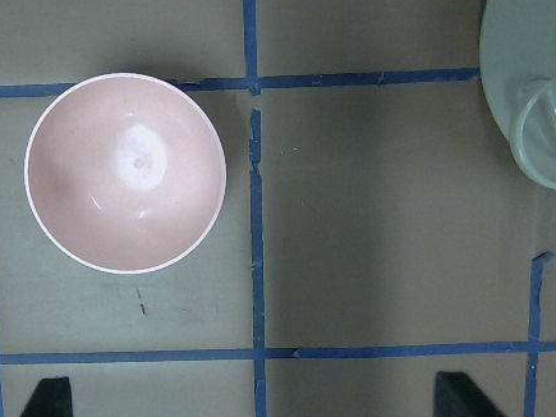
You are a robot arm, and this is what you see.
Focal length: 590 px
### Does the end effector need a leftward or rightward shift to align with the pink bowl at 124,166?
left

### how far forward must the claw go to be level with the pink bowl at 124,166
0.34 metres

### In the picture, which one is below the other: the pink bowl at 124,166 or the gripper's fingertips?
the gripper's fingertips

